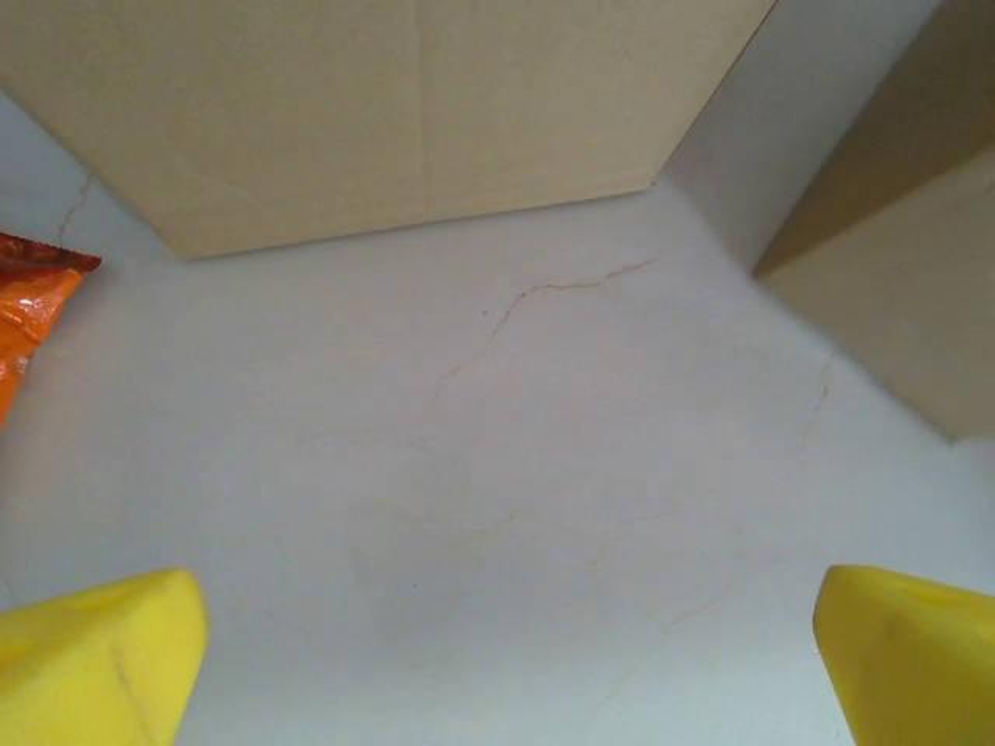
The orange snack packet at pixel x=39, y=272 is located 0.26 m from the end effector's fingertips.
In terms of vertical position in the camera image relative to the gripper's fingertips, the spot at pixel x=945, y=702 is further down.
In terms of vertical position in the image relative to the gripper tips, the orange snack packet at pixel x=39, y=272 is further up.
